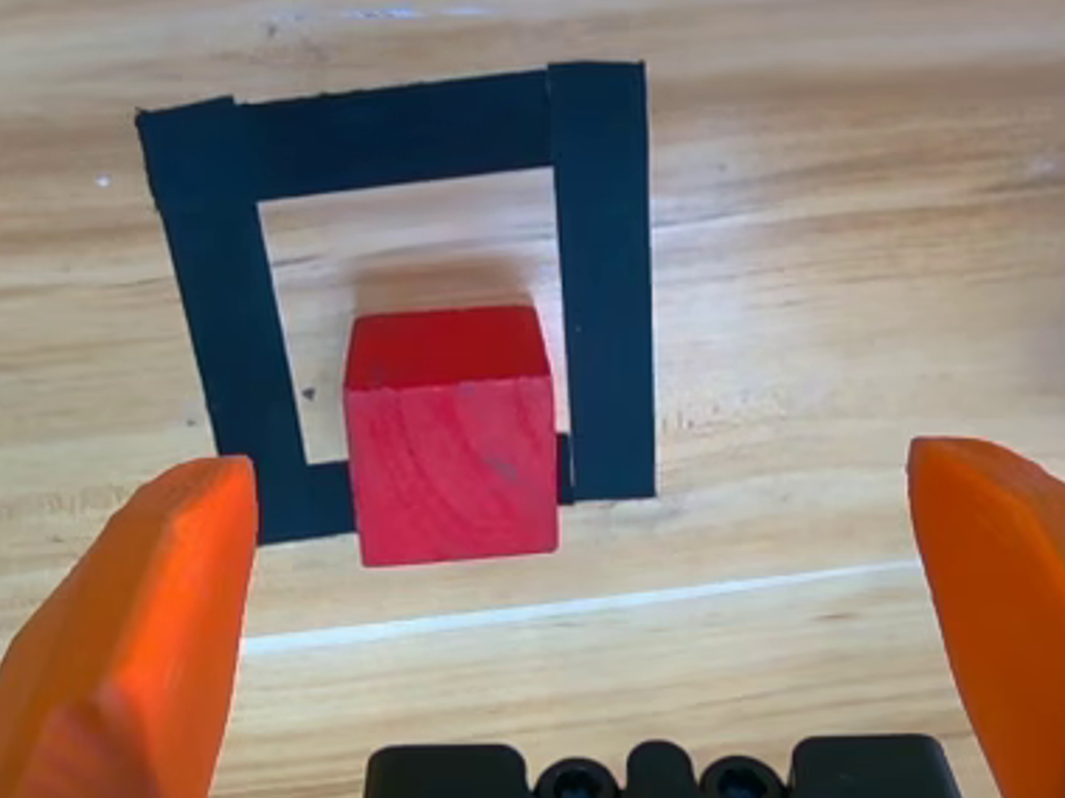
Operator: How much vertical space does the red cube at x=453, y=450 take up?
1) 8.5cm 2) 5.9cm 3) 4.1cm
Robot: 3)
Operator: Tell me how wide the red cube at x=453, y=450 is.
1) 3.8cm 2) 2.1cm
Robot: 1)
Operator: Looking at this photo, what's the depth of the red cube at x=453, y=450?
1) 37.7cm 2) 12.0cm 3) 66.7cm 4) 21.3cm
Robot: 4)
